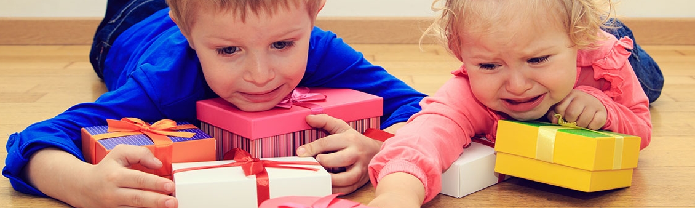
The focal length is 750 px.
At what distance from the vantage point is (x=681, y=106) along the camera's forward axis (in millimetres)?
1418

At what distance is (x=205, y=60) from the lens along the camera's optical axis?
0.93 m

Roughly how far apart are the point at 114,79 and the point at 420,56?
2.90ft

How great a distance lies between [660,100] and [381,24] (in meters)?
0.95

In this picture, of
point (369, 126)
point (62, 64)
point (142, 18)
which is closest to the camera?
point (369, 126)

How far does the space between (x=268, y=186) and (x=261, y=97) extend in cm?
18

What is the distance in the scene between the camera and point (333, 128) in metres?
0.97

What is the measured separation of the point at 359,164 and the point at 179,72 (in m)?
0.29

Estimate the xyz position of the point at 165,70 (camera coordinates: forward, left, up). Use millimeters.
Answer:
(1018, 245, 45)

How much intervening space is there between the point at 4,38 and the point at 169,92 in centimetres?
142

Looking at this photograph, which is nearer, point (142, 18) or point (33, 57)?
point (142, 18)

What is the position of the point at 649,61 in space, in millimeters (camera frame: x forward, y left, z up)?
(1413, -583, 82)

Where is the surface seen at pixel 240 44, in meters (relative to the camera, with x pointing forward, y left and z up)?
(0.90, 0.13, 0.07)

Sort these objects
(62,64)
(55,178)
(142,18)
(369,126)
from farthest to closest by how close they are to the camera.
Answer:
(62,64), (142,18), (369,126), (55,178)

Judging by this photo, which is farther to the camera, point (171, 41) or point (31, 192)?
point (171, 41)

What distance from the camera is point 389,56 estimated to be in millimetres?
2044

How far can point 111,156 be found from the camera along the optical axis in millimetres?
821

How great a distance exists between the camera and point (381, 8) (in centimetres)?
224

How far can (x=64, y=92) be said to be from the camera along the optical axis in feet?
5.13

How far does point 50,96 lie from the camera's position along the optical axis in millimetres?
1521

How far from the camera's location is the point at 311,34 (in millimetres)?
1163

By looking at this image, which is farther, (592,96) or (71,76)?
(71,76)

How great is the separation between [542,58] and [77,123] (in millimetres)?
587
